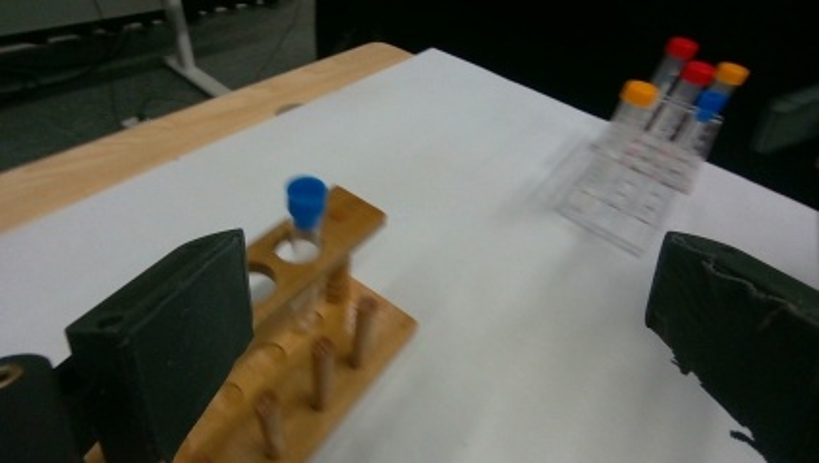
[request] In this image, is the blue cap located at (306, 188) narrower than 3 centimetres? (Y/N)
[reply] Y
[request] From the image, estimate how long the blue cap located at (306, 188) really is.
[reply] 2.2 centimetres
